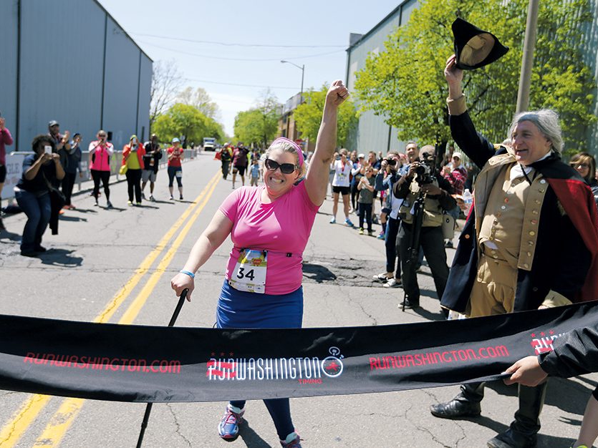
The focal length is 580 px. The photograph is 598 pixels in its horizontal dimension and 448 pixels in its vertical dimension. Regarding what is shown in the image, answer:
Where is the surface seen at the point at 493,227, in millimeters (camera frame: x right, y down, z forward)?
(1276, 21, 3829)

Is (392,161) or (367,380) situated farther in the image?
(392,161)

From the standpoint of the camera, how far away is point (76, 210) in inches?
565

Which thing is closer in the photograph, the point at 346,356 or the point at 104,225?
the point at 346,356

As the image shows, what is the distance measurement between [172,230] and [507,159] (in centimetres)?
916

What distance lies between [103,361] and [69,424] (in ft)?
4.43

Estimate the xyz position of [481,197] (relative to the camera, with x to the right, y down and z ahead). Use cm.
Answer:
(125, -18, 399)

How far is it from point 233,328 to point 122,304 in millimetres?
3724

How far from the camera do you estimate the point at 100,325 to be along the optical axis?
106 inches

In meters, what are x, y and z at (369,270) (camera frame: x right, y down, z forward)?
(1.14, 0.75, 9.45)

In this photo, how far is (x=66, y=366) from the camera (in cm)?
262

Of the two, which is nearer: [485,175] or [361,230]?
[485,175]

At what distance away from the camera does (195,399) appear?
102 inches

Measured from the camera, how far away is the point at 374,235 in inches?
534

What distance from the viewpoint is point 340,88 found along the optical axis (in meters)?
3.06

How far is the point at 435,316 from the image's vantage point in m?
6.95

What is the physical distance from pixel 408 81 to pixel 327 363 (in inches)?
730

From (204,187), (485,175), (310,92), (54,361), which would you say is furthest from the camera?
(310,92)

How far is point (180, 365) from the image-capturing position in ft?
8.94

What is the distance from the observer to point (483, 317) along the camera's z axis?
292 centimetres

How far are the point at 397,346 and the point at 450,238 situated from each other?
4.67 meters

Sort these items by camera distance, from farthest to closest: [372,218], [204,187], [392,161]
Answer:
[204,187] > [372,218] > [392,161]

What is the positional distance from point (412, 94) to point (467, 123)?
1679cm
